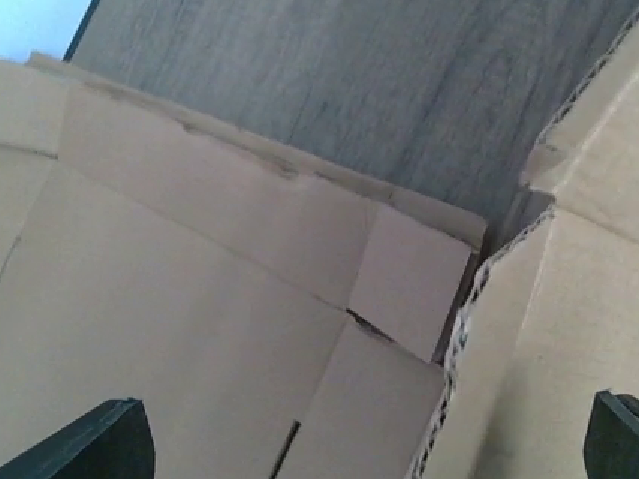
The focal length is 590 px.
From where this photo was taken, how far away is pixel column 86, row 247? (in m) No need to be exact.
0.40
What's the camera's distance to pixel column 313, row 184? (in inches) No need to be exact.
12
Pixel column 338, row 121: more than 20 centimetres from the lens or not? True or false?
true
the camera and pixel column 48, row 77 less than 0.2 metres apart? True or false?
false
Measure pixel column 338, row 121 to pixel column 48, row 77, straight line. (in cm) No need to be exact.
21
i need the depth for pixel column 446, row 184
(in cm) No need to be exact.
30
